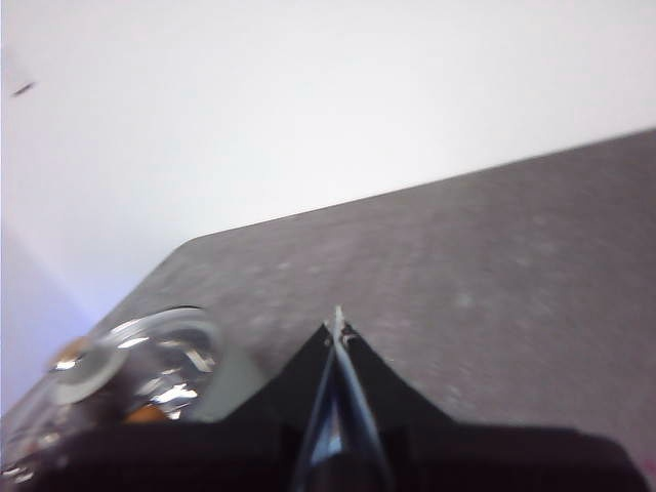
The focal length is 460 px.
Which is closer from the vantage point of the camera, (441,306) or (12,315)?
(441,306)

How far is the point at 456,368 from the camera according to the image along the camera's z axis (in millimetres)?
455

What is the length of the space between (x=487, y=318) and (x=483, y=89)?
39.7 cm

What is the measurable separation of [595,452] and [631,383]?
0.382 m

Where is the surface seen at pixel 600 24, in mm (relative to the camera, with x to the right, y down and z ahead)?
(352, -295, 617)

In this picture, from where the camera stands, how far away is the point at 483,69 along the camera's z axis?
0.702 m

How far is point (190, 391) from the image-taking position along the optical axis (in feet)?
1.742

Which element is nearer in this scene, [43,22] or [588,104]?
[588,104]

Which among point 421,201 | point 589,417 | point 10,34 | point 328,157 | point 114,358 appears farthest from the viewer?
point 10,34

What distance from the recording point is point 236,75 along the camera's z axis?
0.857m

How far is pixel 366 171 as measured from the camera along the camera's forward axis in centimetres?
87.4

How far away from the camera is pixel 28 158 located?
118.4 centimetres

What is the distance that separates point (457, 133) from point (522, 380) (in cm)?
47.4

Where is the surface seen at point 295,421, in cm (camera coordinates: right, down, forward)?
(-0.7, 3.0, 7.7)

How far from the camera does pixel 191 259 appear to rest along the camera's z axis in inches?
40.30

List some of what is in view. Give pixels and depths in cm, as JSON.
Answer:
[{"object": "lid", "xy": [155, 355], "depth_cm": 52.3}]

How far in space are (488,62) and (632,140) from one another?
0.232 metres

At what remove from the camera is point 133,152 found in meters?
1.052
